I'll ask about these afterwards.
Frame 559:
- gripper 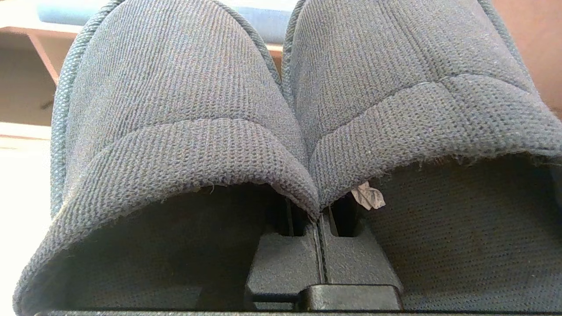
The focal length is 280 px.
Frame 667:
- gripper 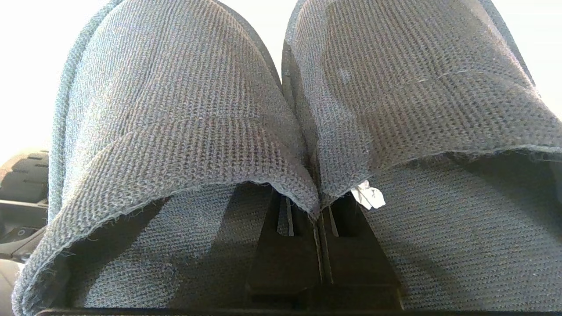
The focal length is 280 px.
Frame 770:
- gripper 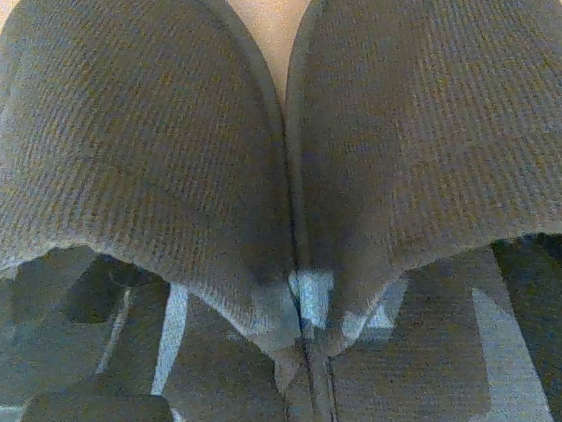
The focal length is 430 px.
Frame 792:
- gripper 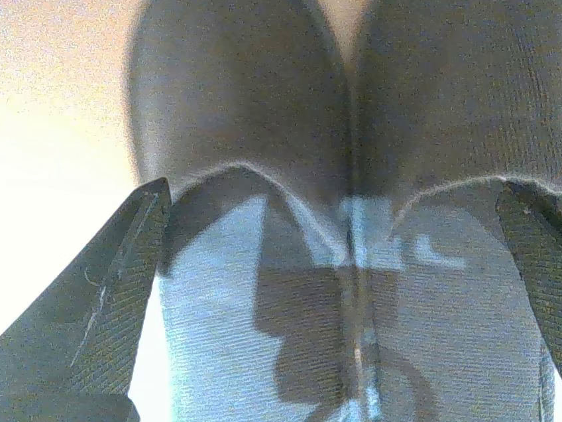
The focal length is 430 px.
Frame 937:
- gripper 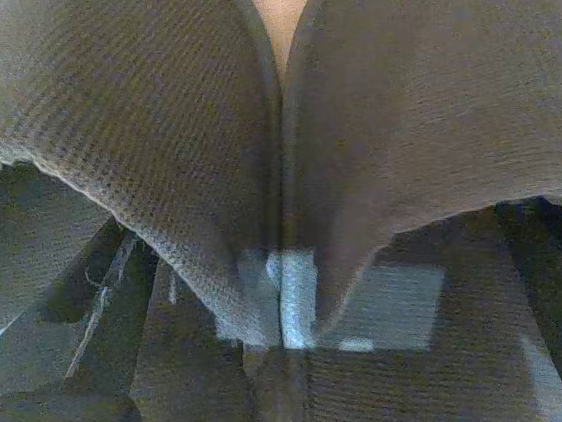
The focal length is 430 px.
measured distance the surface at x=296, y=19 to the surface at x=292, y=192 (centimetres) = 7.1
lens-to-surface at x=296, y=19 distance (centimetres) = 15.4
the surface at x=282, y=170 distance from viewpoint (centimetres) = 12.8
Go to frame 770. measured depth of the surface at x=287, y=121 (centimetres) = 14.8
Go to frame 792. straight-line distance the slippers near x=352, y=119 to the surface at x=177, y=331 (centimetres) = 12.6
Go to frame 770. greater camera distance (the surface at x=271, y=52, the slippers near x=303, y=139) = surface at x=271, y=52
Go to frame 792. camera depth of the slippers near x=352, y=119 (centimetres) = 21.0
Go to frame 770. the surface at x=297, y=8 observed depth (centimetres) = 16.6
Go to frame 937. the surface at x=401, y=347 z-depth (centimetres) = 11.9
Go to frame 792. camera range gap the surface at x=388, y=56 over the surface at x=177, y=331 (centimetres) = 3.7
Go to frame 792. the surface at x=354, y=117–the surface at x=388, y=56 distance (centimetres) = 3.3
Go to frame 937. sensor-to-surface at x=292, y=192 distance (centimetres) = 12.3
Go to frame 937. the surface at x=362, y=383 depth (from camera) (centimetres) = 11.6
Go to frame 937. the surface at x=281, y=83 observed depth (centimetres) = 14.6
